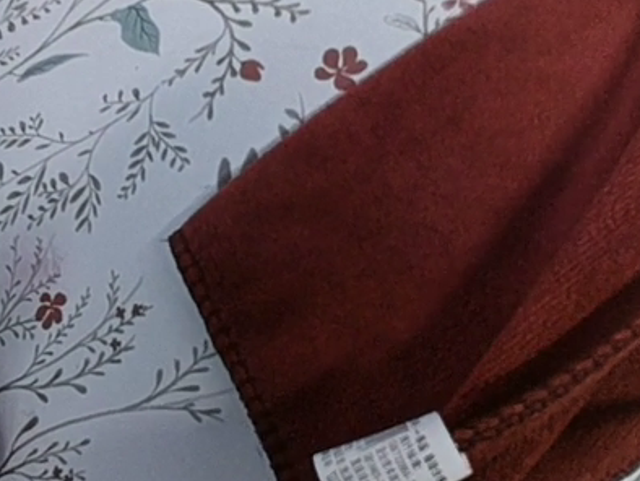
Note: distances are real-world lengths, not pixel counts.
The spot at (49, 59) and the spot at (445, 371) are 20 cm apart.
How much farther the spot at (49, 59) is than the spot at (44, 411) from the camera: 5 cm.
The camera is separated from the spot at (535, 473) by 12 cm.
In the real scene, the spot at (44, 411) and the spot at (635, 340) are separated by 18 cm, point to point.
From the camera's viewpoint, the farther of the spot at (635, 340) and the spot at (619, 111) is the spot at (619, 111).
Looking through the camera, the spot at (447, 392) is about 13 cm away.
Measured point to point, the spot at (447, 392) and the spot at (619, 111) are 9 cm apart.
